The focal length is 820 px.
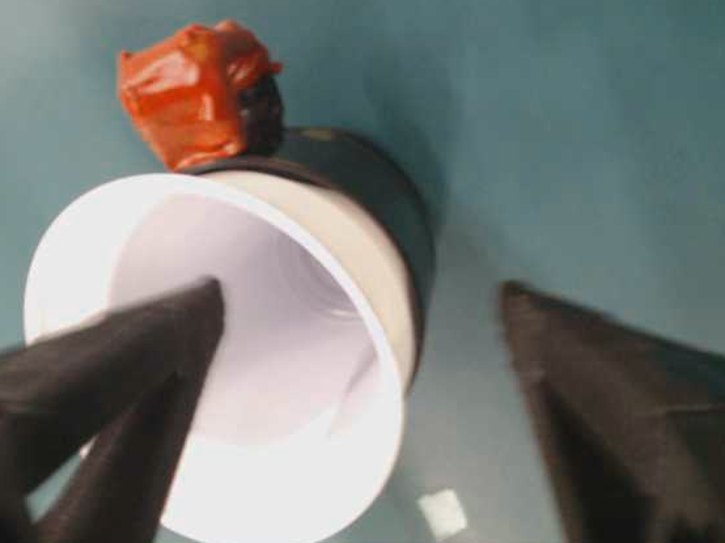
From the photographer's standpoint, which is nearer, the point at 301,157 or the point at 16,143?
the point at 301,157

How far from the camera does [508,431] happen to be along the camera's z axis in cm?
25.0

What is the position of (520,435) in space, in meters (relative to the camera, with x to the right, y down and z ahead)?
(0.049, 0.050, 0.250)

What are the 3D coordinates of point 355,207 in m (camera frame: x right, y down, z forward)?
(-0.001, -0.013, 0.167)

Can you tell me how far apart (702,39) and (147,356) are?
176 millimetres

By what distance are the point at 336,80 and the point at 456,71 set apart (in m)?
0.032

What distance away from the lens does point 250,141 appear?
16.8cm

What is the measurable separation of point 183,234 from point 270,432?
0.051 meters

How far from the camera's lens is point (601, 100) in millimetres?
218

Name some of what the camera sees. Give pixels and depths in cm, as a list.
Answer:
- paper cup (234,384): 20.1 cm
- red handle cup holder (373,207): 17.7 cm

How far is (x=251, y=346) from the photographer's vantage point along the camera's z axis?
20.9cm

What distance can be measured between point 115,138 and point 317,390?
0.320 feet

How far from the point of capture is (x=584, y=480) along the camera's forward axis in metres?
0.099

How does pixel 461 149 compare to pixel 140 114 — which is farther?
pixel 461 149

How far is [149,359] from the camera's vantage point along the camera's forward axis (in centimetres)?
9.6

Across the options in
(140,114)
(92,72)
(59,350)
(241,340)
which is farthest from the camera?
(92,72)

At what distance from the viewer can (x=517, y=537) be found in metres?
0.260

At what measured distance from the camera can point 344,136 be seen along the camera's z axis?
0.222 m
